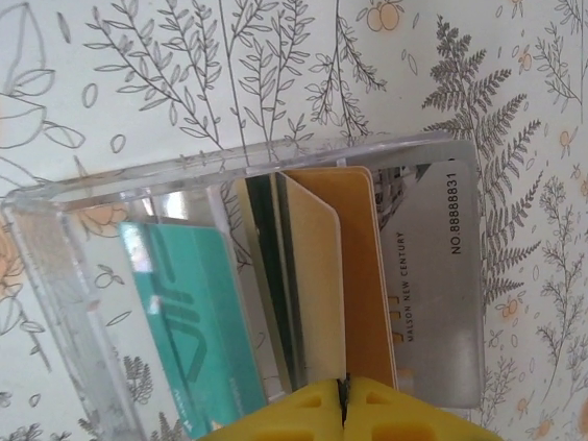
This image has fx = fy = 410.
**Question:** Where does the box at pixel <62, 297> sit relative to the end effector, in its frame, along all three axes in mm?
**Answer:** left: 90, then up: 1, then forward: 42

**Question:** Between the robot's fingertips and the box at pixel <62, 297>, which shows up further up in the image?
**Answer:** the box at pixel <62, 297>

